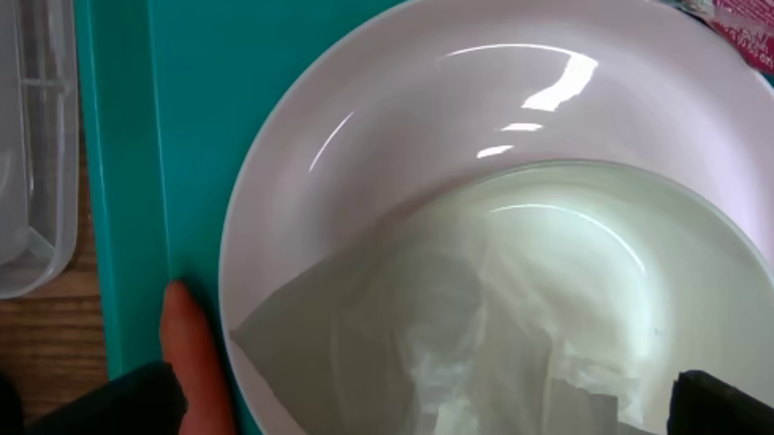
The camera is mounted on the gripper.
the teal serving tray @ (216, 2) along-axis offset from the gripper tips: 10.7 centimetres
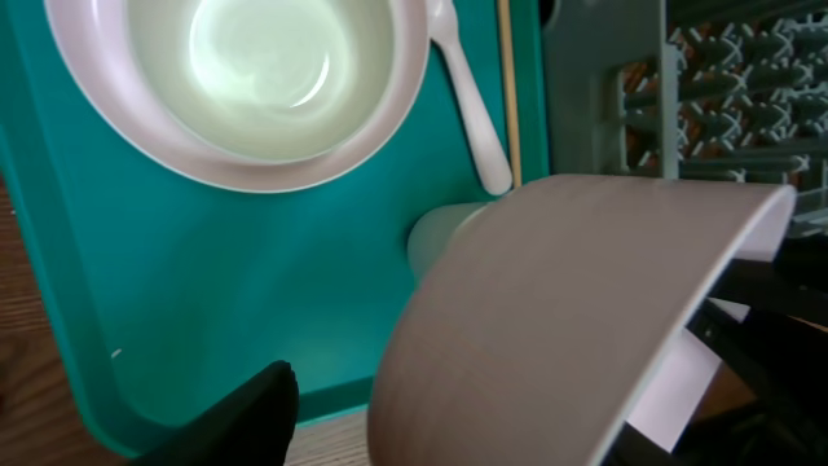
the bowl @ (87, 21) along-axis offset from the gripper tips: 15.3 centimetres
